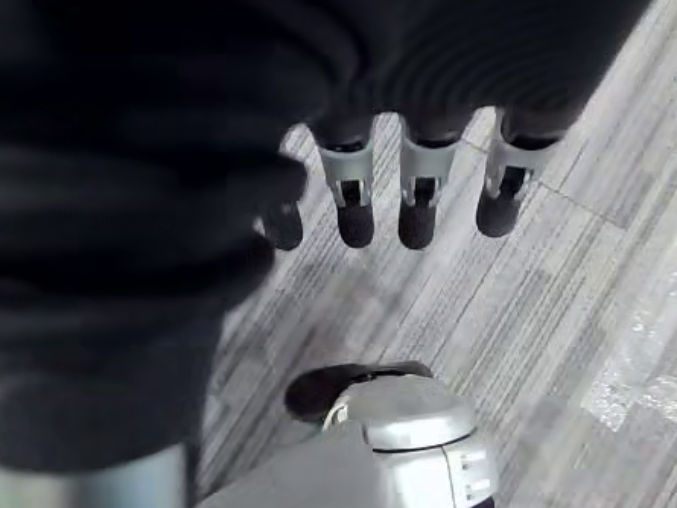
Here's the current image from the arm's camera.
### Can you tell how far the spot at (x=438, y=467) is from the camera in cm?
26.2

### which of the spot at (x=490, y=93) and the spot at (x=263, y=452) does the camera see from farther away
spot at (x=263, y=452)

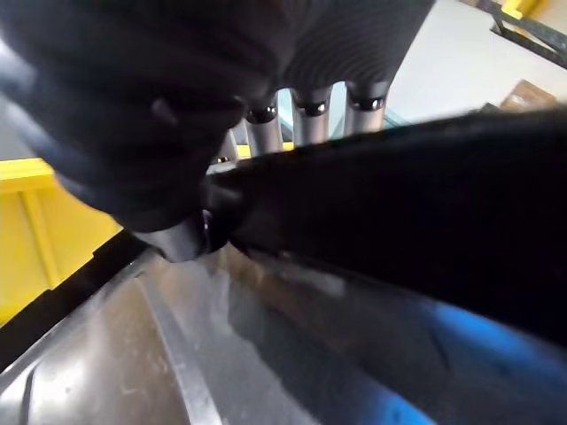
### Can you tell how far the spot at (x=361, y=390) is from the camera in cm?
6.6

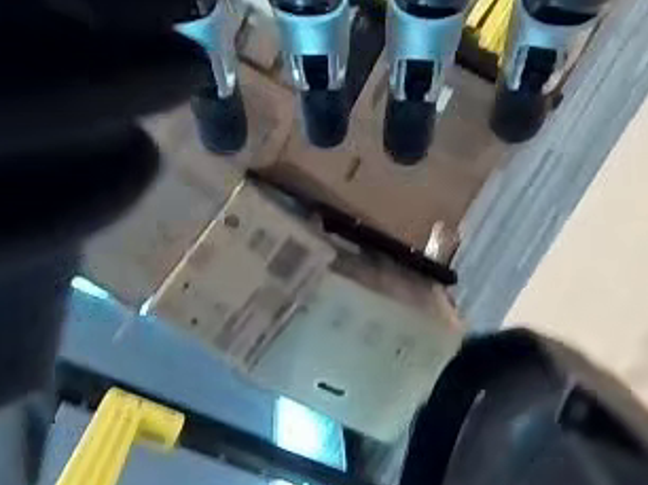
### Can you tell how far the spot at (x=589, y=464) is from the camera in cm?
19.8

